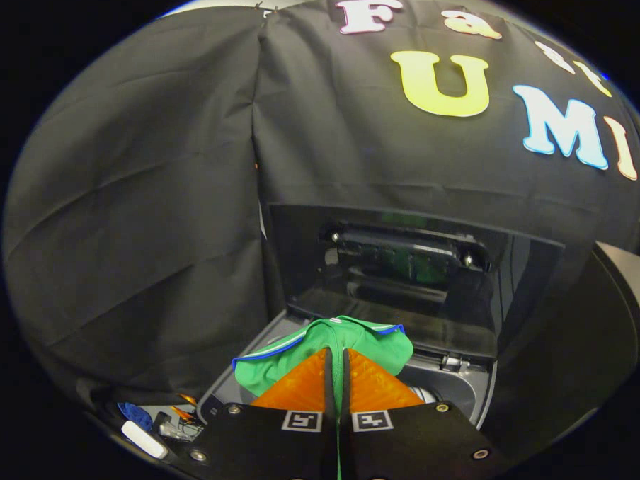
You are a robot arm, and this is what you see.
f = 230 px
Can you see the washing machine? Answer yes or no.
yes
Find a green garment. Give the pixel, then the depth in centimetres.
(379,344), 14 cm
